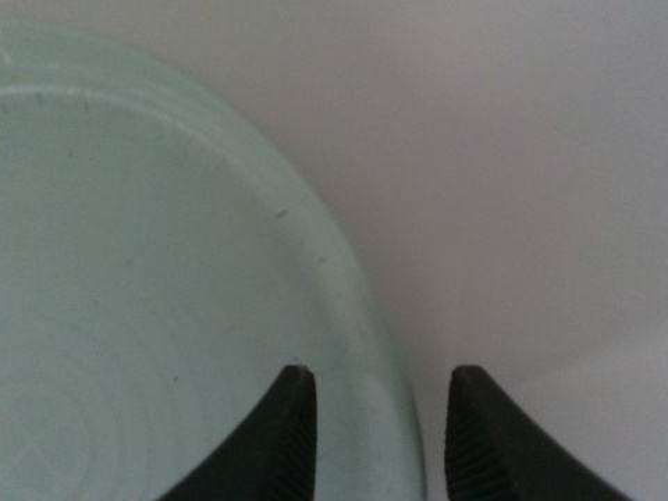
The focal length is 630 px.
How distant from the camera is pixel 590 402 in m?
0.126

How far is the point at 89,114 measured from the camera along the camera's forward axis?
145mm

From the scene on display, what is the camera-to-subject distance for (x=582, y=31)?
0.128 meters

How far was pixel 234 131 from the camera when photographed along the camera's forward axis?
0.462 ft

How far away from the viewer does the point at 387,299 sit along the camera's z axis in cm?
13.4

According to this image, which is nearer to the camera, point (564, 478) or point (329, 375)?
point (564, 478)

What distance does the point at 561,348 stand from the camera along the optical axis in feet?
0.419

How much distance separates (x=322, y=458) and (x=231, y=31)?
0.320 ft

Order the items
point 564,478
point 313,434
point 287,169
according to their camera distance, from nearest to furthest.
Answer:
point 564,478 → point 313,434 → point 287,169

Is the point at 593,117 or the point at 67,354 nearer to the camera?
the point at 593,117

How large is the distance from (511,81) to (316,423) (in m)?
0.082

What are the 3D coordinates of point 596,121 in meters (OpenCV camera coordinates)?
(0.053, -0.026, 0.127)

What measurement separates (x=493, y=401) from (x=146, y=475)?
0.086 m

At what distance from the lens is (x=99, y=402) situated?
147 millimetres

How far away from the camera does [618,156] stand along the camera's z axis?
0.126 metres

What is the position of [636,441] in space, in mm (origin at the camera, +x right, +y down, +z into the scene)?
(60, 38, 124)

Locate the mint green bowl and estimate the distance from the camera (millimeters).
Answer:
[95, 291], 146 millimeters
